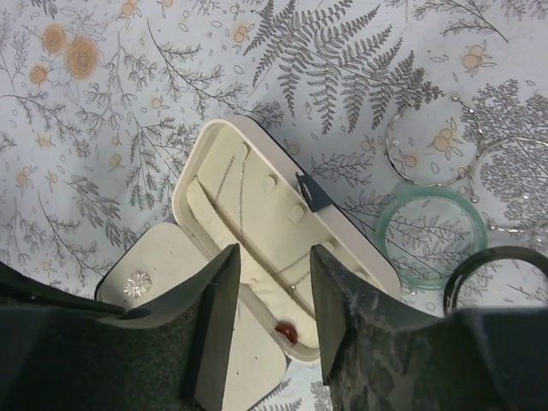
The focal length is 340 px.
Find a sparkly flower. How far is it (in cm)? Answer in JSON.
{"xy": [138, 286], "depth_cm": 26.6}
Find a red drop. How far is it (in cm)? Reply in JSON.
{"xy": [284, 329], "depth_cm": 24.3}
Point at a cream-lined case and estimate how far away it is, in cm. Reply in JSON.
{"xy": [236, 194], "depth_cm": 23.1}
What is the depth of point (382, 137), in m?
0.249
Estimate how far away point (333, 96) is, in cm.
25.8
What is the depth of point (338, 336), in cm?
8.3
